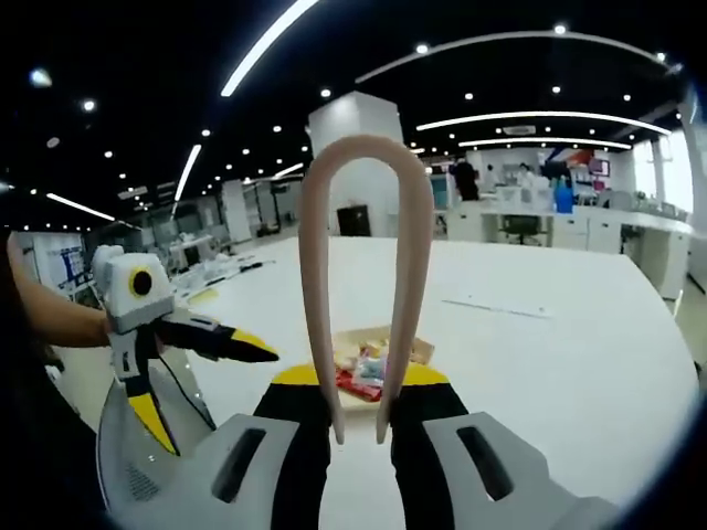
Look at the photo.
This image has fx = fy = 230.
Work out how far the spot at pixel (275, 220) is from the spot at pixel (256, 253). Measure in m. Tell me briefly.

Approximately 4.5 m.

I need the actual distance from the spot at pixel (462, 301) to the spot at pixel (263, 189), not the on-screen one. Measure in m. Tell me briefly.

I'd say 6.1 m.

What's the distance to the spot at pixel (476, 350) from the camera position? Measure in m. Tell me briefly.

The camera is 0.4 m from the spot at pixel (476, 350).

